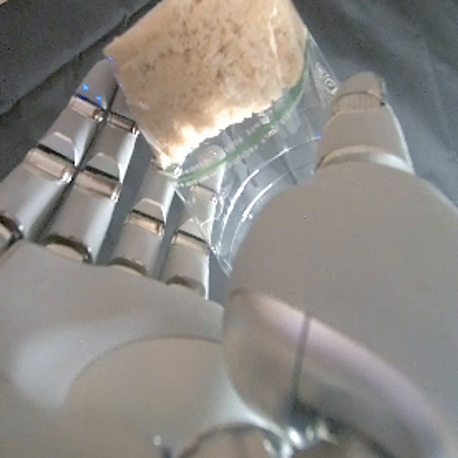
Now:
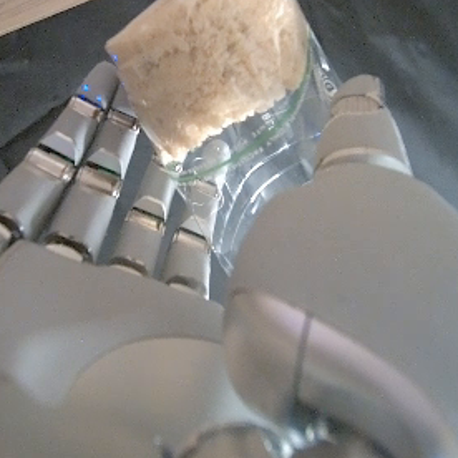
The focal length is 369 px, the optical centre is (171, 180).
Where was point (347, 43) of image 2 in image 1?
[299, 1]
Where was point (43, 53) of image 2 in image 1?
out of view
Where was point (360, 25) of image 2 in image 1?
out of view
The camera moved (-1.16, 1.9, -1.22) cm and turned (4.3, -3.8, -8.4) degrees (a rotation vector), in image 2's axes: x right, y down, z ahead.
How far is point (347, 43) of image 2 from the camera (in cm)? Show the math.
In image 1: (299, 1)
Lens distortion: small, but non-square pixels can throw off triangulation
Depth ≈ 60.9 cm
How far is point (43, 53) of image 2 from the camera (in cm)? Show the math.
In image 1: out of view, so can't triangulate
Depth ≈ 45.6 cm
